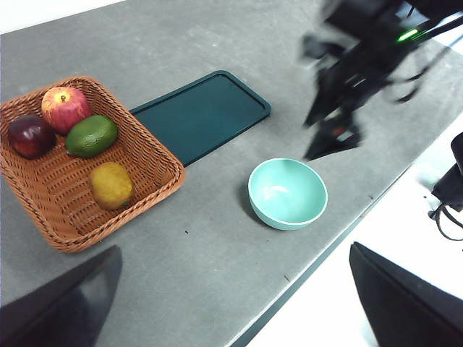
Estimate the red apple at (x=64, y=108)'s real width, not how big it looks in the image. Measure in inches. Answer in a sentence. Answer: The real-world width of the red apple at (x=64, y=108) is close to 2.8 inches.
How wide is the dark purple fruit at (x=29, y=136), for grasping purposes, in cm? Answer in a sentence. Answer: For the dark purple fruit at (x=29, y=136), the width is 5.9 centimetres.
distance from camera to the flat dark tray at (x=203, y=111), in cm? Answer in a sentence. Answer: The depth of the flat dark tray at (x=203, y=111) is 64.3 centimetres.
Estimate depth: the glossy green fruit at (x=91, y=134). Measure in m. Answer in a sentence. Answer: The glossy green fruit at (x=91, y=134) lies at roughly 0.502 metres from the camera.
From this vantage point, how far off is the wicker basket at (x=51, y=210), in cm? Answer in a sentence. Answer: From where the picture was taken, the wicker basket at (x=51, y=210) is about 45.5 centimetres away.
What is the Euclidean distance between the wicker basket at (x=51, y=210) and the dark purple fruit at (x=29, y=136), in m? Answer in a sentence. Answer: As the crow flies, the wicker basket at (x=51, y=210) to the dark purple fruit at (x=29, y=136) is 0.118 metres.
